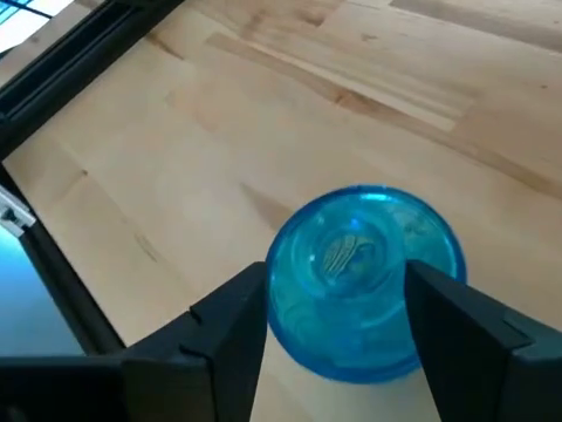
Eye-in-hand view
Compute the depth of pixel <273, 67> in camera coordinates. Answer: About 31.6 centimeters from the camera.
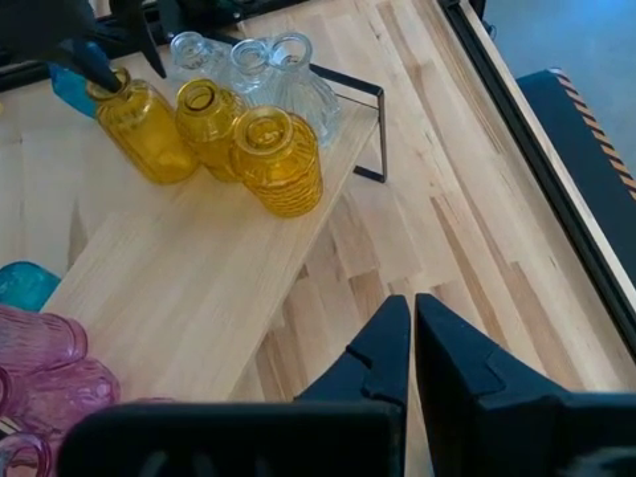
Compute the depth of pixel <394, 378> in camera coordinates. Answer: About 6.3 centimeters from the camera.
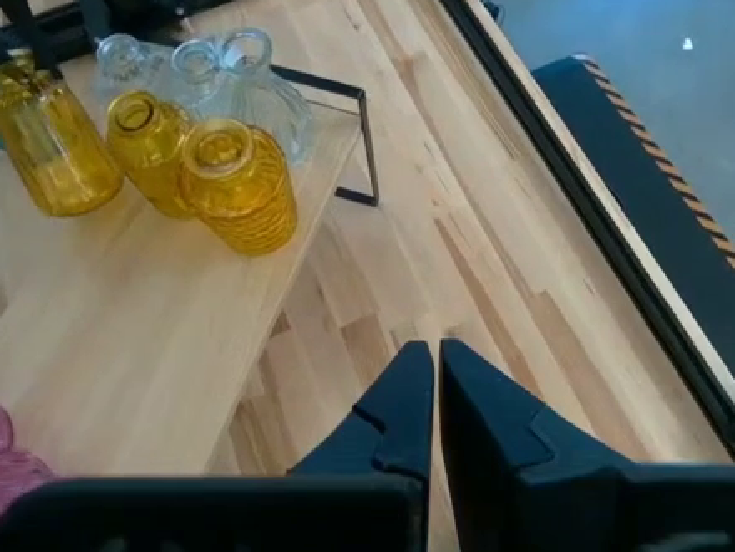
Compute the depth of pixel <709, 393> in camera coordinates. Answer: About 47.3 centimeters from the camera.
